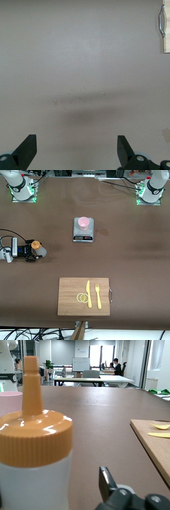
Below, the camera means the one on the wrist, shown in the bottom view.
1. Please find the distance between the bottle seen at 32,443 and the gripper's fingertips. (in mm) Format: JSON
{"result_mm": 94}
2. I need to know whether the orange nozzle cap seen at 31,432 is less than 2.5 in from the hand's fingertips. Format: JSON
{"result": false}
